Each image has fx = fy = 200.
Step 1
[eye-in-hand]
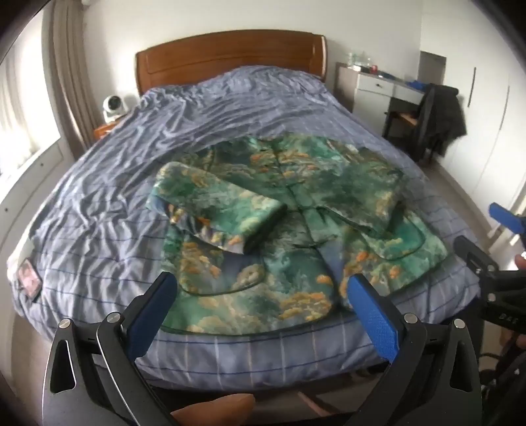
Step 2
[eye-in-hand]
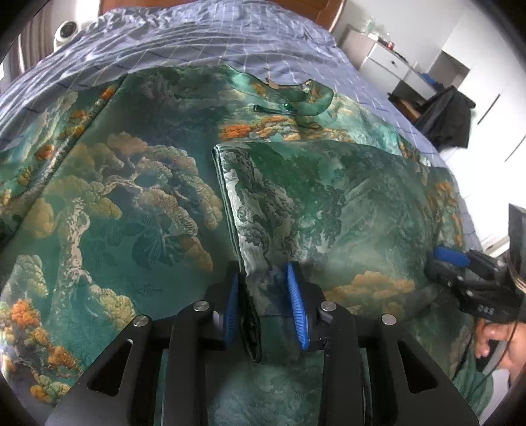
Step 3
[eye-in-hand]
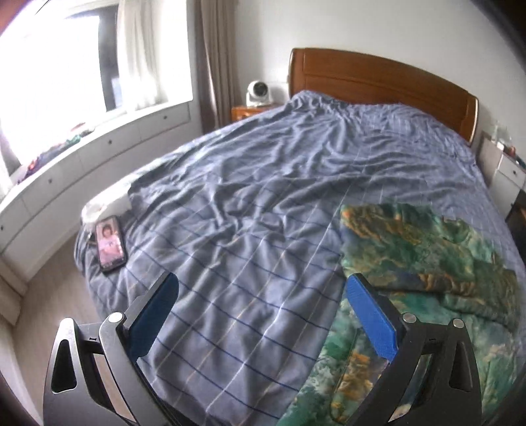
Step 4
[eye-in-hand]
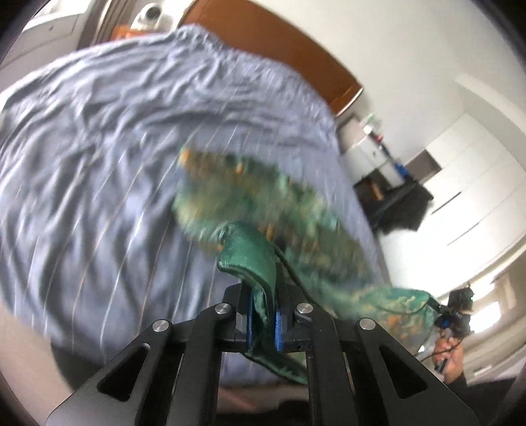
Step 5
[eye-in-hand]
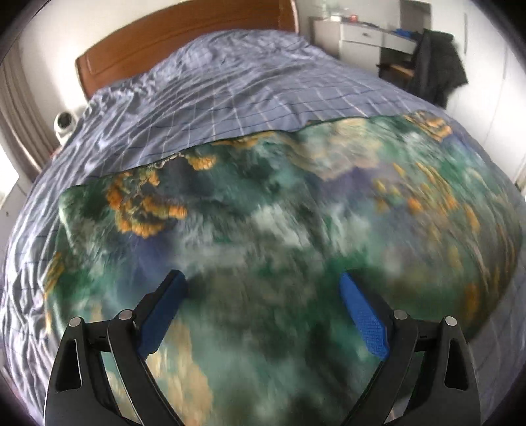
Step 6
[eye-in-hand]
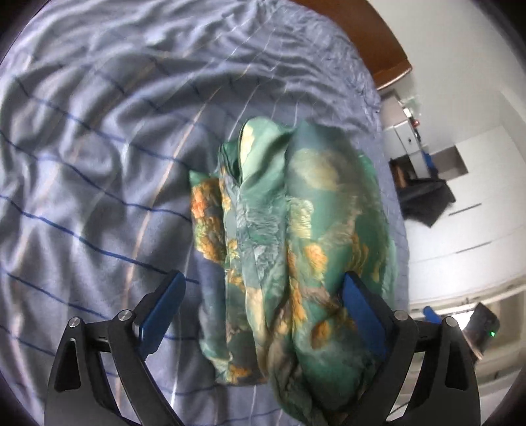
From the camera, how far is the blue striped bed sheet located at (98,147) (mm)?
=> 120 mm.
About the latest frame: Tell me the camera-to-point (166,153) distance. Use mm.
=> 162 mm.
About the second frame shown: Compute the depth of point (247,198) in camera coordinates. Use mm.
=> 101 mm.
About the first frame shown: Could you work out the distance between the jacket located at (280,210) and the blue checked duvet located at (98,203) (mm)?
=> 535 mm.
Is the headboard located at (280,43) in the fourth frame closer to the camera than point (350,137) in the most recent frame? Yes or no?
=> No.
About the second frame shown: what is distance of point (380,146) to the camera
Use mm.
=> 225 mm.
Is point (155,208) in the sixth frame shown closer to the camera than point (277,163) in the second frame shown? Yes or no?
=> No.
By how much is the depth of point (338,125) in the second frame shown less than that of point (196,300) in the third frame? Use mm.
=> 64 mm.
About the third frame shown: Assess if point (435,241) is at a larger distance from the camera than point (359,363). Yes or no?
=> Yes.
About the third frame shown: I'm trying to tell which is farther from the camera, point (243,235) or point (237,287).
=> Point (243,235).
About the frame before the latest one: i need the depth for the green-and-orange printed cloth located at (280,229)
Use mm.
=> 124 mm.
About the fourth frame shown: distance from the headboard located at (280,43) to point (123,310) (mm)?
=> 1958 mm.
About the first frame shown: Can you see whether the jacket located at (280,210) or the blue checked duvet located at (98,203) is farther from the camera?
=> The blue checked duvet.
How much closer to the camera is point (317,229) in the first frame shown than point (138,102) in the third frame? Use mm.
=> 1258 mm.
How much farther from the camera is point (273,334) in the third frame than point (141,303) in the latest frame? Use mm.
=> 170 mm.
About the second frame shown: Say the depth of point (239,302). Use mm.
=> 88 mm.
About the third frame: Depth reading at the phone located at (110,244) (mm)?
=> 354 mm.
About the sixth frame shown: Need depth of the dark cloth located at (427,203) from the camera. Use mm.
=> 1691 mm.
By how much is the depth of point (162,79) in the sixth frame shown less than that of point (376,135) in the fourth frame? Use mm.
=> 1687 mm.
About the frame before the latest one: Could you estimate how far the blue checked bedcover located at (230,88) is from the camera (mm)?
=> 494 mm.
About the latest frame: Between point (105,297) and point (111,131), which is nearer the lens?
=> Point (105,297).
